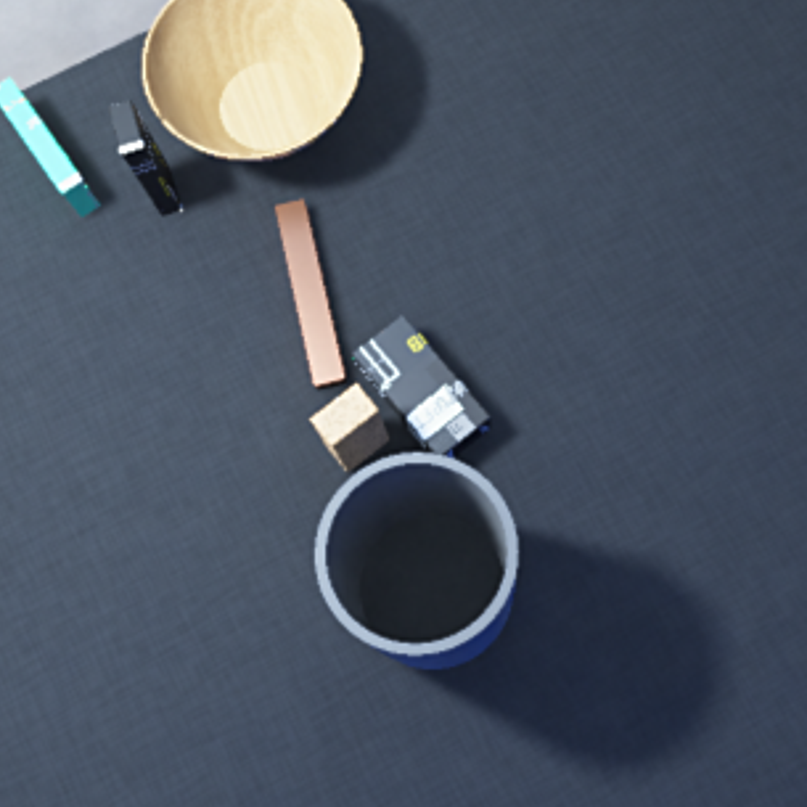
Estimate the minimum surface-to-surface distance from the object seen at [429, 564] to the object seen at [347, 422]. 1.5 inches
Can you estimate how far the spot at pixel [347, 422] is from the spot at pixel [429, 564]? 4.0 inches
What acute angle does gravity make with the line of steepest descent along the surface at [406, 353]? 90 deg
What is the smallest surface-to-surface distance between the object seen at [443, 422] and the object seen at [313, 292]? 0.3 inches
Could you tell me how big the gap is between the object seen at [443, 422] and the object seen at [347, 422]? 0.5 inches
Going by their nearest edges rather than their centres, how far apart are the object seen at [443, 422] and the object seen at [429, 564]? 0.9 inches
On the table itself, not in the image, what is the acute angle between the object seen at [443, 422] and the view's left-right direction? 52 deg
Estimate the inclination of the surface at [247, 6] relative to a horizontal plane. 59 deg
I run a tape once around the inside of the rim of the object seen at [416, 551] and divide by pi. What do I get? 3.4 inches
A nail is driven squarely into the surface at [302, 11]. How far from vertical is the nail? 60 deg
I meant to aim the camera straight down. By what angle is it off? 17 deg
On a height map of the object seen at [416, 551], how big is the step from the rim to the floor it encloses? 5.0 inches
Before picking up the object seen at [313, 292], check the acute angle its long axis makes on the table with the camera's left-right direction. 77 deg
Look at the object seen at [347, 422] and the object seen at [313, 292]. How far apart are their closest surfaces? 1.0 inches
